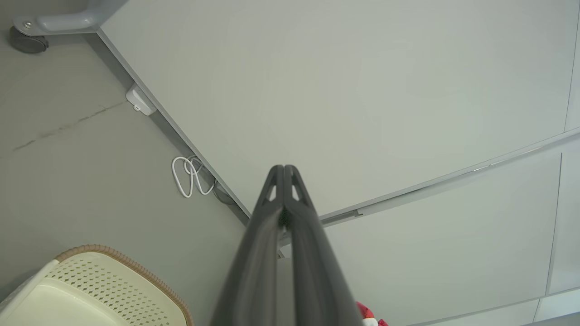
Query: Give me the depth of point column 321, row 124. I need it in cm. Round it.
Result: 73 cm
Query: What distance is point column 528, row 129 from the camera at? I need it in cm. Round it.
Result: 70 cm
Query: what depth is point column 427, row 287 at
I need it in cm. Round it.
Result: 119 cm
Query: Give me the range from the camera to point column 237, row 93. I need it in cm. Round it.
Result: 69 cm
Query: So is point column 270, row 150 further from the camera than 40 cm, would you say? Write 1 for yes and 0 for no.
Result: 1
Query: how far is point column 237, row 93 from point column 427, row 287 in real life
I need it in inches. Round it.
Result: 55 in
